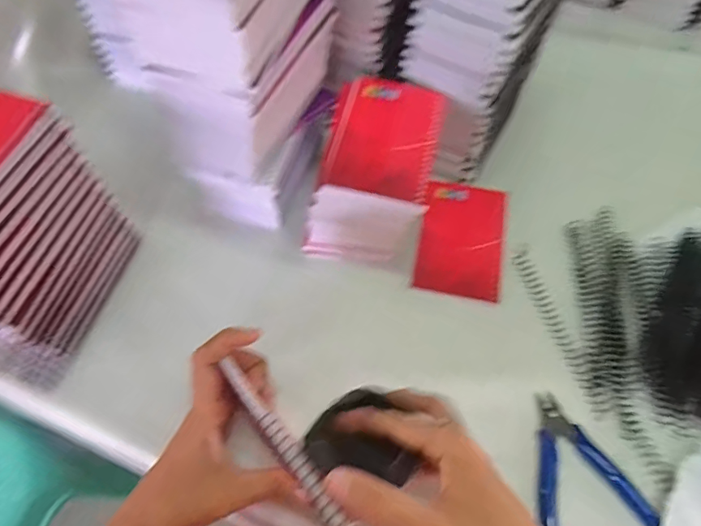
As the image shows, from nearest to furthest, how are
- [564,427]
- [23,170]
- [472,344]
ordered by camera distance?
[23,170] → [564,427] → [472,344]

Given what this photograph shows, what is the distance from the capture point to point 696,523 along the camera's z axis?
34.1cm

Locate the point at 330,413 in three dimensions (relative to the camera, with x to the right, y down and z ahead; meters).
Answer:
(-0.013, 0.095, 0.312)

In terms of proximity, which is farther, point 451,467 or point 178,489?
point 178,489

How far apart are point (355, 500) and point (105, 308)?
28.7 centimetres

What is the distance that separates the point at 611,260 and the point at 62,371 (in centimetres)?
48.2

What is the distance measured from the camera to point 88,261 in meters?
0.40

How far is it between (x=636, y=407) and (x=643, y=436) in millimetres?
22

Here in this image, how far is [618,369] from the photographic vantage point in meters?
0.40

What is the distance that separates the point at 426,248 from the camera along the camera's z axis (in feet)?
1.52

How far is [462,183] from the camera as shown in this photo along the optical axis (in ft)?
1.64

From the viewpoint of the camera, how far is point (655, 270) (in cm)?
44.3

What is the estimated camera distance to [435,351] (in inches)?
17.36

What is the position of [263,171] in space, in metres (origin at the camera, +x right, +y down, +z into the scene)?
(-0.072, -0.075, 0.408)

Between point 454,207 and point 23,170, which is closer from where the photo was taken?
point 23,170

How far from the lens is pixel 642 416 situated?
1.256ft

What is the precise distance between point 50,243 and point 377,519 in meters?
0.29

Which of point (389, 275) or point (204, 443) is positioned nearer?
point (204, 443)

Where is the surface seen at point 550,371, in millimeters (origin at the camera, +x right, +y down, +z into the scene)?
(166, 90, 412)

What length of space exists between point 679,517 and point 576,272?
20.0cm

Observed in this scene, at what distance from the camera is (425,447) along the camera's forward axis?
11.28 inches

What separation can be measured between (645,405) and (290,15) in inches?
15.49

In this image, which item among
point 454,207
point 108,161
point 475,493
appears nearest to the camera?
point 475,493
